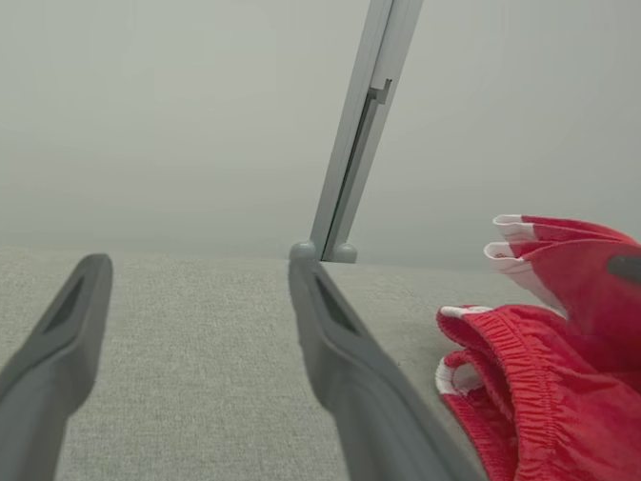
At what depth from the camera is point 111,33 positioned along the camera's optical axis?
54.2cm

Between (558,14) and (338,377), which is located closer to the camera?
(338,377)

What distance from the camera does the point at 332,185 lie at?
0.736 m

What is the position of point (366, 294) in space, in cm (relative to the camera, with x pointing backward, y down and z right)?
(-41.6, 4.6, 3.7)

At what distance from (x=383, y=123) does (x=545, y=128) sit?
25.6cm

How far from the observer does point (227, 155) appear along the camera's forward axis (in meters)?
0.662

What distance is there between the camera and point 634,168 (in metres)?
0.869

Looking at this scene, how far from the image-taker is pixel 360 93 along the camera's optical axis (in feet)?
2.225

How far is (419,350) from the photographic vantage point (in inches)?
13.91

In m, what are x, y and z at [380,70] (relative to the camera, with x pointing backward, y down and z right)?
(-0.673, -0.236, 0.080)

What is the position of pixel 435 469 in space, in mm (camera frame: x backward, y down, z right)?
(-65, 30, 15)

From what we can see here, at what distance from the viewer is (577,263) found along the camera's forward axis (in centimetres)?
30.0

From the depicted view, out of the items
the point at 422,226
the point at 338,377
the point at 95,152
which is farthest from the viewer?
the point at 422,226

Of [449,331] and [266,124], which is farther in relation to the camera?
[266,124]

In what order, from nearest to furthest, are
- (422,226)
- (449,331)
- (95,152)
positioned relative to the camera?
1. (449,331)
2. (95,152)
3. (422,226)

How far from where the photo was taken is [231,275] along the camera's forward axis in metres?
0.404

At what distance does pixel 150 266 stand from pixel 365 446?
1.167 feet

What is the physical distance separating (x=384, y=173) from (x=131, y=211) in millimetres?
389

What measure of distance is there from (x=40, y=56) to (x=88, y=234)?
262mm

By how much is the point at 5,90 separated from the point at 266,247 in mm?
441

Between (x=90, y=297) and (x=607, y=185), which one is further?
(x=607, y=185)

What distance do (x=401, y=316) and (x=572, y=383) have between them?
0.139 m

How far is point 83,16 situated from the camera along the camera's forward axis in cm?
52.3
